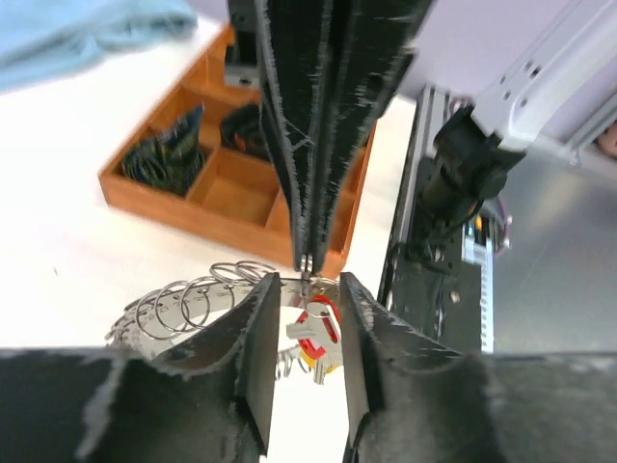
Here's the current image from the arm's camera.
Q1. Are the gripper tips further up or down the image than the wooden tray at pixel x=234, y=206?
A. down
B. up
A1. A.

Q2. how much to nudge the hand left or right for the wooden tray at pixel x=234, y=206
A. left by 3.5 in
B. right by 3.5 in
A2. A.

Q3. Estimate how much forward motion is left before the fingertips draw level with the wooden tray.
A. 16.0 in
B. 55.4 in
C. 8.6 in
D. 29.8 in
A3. C.

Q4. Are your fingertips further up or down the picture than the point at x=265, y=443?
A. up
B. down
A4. A.

